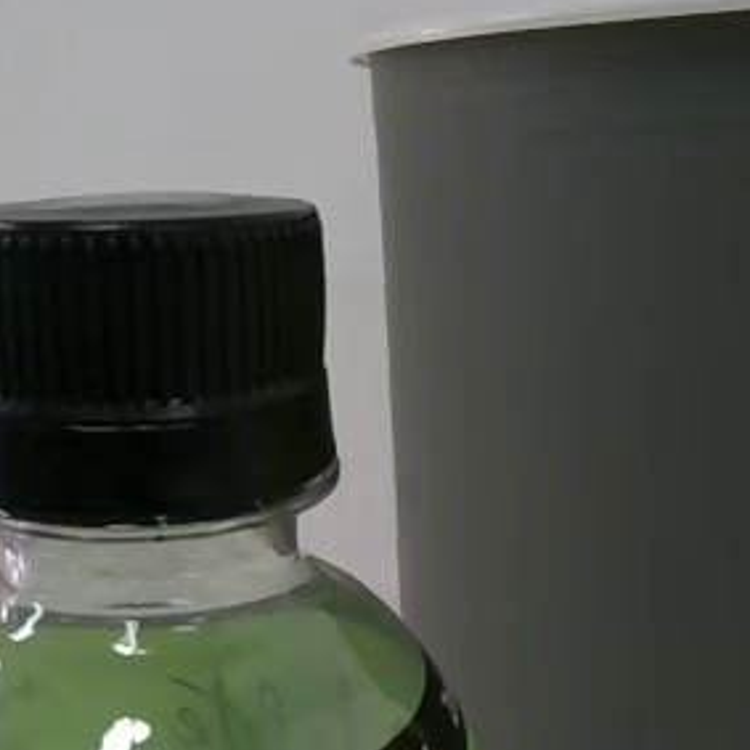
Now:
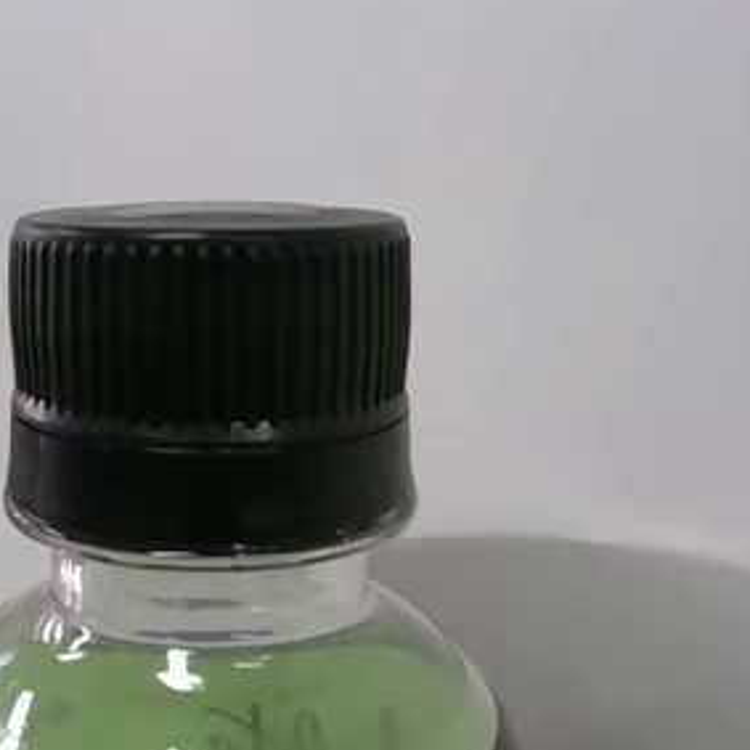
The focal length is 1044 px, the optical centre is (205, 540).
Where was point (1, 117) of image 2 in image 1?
out of view
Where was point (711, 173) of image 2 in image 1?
out of view
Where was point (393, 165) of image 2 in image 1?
out of view
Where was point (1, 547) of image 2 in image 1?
hidden
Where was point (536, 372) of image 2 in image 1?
out of view
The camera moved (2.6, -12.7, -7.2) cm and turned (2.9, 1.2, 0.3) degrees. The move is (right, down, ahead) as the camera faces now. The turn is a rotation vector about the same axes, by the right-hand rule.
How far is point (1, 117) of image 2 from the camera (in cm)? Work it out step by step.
In image 1: out of view, so can't triangulate
Depth ≈ 55.7 cm
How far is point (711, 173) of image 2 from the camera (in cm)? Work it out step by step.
In image 1: out of view, so can't triangulate
Depth ≈ 33.0 cm
